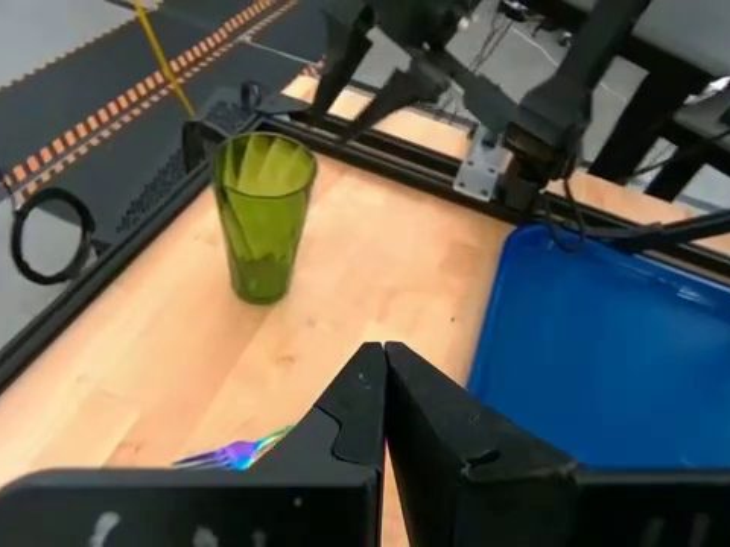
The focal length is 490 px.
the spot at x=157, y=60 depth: 2.32 m
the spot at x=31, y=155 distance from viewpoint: 1.75 m
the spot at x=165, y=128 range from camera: 1.99 m
